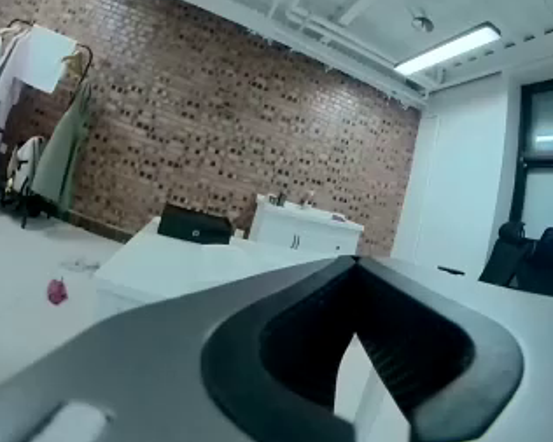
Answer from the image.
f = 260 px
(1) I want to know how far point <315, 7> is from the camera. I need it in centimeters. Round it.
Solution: 215
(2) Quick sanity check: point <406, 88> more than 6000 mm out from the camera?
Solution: no
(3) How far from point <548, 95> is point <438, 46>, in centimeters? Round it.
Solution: 139
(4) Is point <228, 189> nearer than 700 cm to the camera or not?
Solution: yes
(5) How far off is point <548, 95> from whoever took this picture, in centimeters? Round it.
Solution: 150
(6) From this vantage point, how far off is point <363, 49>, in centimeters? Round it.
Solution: 226
